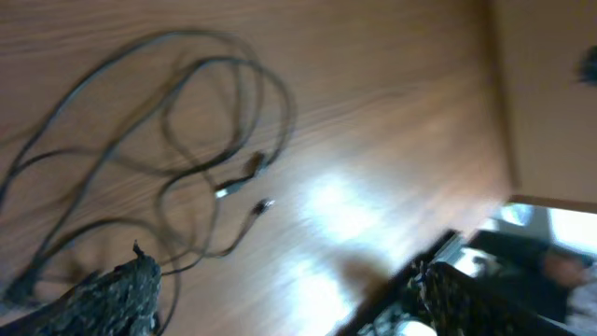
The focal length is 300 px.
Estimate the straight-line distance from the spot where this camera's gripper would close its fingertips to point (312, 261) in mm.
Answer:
371

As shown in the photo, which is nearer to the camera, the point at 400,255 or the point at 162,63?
the point at 162,63

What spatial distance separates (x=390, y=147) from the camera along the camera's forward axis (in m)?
0.539

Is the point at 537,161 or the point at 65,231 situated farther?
the point at 537,161

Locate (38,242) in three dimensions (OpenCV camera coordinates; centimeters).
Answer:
(-23.9, 6.8, 27.4)

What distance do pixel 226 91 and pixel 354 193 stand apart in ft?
0.844

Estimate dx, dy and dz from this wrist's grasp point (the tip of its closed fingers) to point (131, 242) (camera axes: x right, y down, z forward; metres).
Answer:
(-0.176, 0.044, 0.221)

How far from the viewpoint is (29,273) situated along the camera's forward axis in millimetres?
271

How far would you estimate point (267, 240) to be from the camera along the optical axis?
1.333 feet

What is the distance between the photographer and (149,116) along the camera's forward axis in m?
0.322

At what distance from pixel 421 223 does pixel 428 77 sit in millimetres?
288

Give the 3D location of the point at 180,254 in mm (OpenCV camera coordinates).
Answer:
(-136, 98, 344)

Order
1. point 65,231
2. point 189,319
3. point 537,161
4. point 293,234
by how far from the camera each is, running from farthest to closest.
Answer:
point 537,161 → point 293,234 → point 189,319 → point 65,231

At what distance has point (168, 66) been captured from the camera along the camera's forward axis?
0.331 meters

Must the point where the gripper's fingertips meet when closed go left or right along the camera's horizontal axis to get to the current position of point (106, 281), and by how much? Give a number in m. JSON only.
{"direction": "left", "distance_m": 0.046}

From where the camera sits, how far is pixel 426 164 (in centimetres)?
60.2

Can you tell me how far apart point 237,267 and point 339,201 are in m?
0.183

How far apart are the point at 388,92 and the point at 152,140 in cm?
39.0

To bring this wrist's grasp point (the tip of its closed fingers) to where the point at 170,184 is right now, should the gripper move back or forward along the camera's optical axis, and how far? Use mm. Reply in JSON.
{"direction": "forward", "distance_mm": 240}

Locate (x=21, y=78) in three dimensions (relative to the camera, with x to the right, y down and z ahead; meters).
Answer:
(-0.245, -0.079, 0.265)

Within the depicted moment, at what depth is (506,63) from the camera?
76.4 centimetres

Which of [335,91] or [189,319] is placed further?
[335,91]

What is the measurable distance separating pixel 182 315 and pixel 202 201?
0.439ft

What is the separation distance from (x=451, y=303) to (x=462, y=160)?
67.8 cm

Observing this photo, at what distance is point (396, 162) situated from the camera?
550 millimetres

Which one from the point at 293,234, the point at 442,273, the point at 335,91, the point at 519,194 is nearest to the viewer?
the point at 442,273

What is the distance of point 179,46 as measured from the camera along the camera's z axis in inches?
13.25
